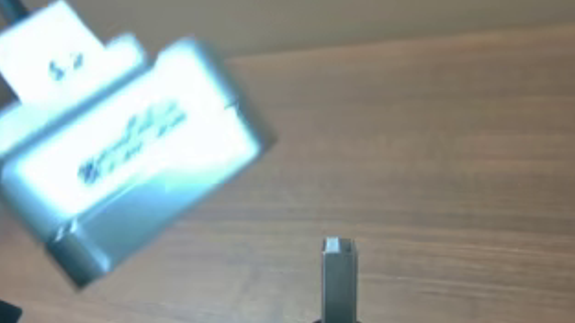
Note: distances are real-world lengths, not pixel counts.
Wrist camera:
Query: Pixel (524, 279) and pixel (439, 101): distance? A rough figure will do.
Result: 0.19 meters
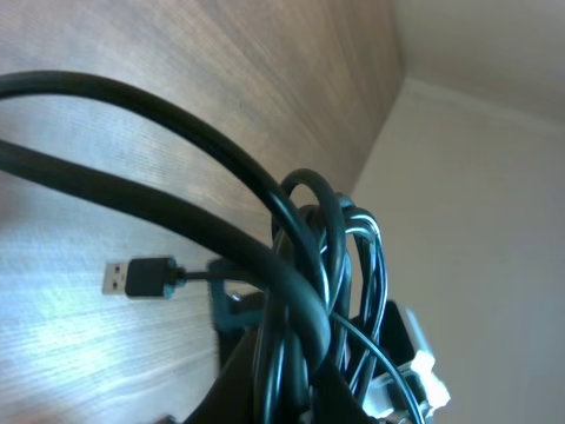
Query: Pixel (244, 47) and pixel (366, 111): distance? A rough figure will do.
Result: 0.43 meters
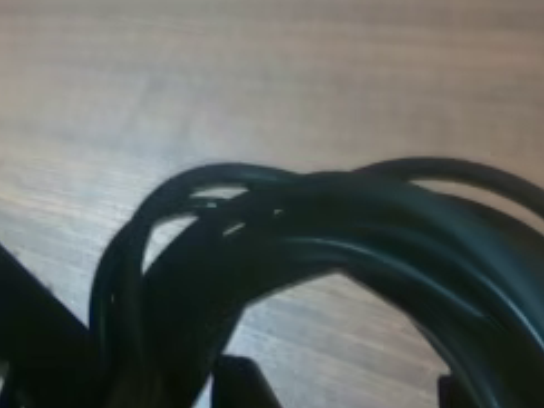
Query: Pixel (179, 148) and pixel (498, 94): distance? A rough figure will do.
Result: 0.16 meters
